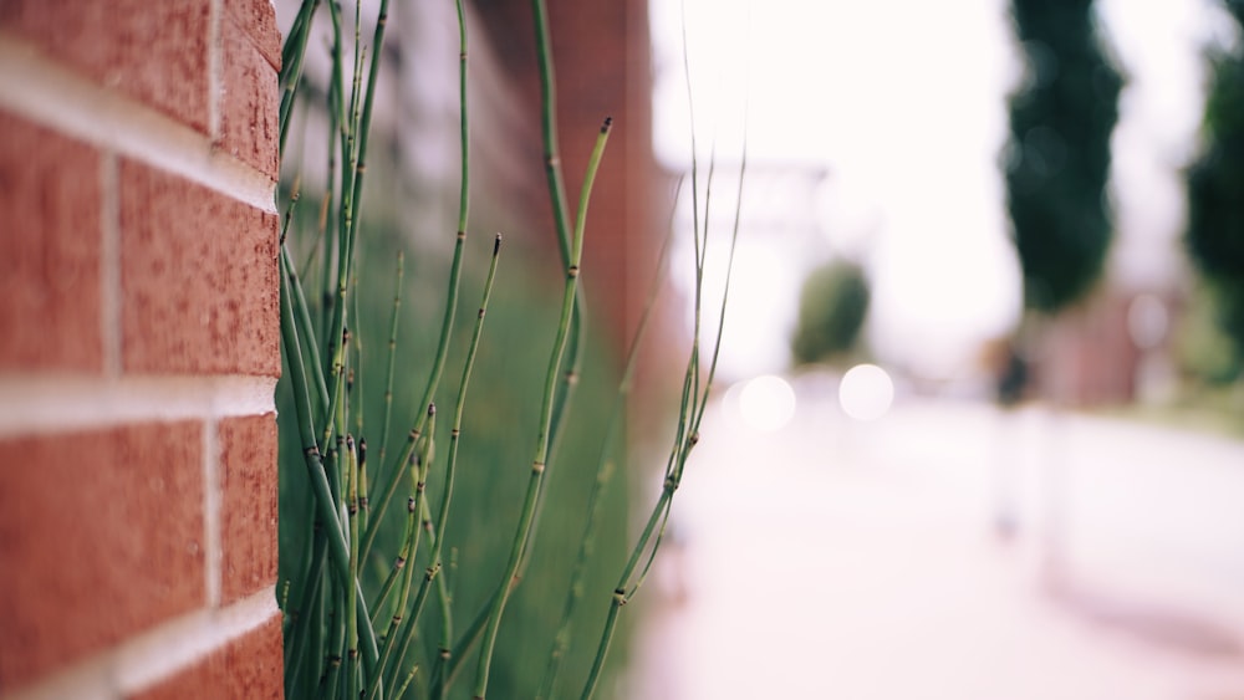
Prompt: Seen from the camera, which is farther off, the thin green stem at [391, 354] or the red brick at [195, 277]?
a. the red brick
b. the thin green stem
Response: b

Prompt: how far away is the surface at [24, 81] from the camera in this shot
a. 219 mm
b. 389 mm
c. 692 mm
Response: a

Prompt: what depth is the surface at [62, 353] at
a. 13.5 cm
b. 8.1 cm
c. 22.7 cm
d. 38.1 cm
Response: c

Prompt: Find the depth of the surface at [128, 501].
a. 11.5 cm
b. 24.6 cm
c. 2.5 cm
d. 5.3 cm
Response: b

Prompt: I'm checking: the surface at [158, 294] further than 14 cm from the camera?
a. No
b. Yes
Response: b

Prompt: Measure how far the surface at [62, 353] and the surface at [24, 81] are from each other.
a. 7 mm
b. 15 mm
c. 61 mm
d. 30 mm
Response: c

